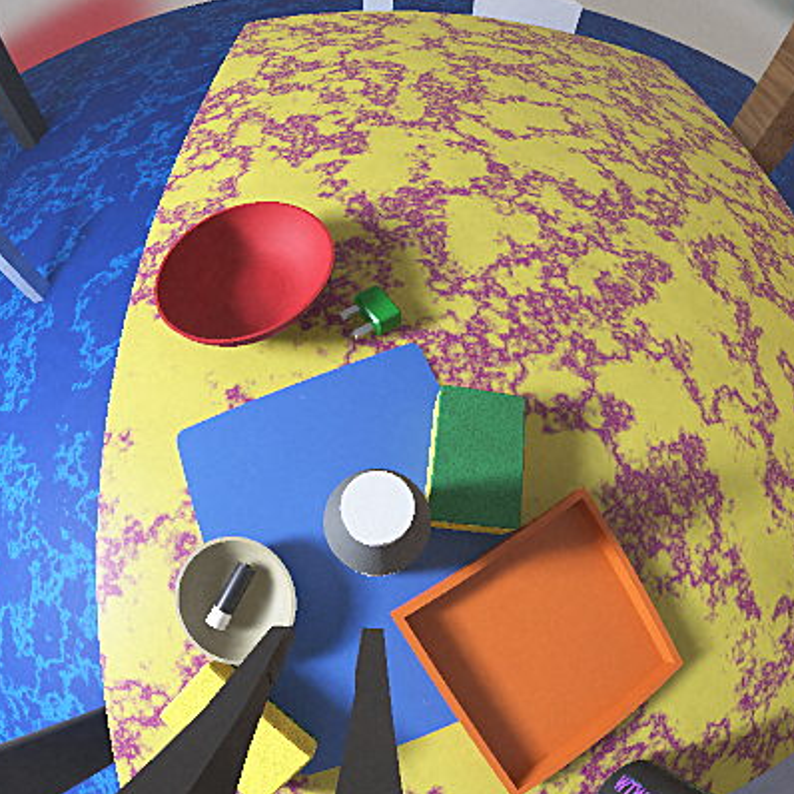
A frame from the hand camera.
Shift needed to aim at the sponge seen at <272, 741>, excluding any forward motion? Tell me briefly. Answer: Move the gripper 5.9cm left and 14.3cm down.
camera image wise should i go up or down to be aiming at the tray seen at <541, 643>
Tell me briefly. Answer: Direction: down.
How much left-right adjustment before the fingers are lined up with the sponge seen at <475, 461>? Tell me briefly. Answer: About 7.4cm right.
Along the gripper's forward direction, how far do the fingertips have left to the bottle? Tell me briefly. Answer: The bottle: 4.9cm.
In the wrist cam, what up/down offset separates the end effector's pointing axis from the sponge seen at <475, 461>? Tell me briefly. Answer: You need 3.0cm up.
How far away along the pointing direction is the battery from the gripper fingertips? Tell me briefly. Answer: About 13.9cm along the axis.
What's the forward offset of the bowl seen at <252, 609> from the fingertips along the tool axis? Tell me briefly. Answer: 15.0cm or so.
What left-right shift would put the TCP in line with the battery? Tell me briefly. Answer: Probably 9.3cm left.
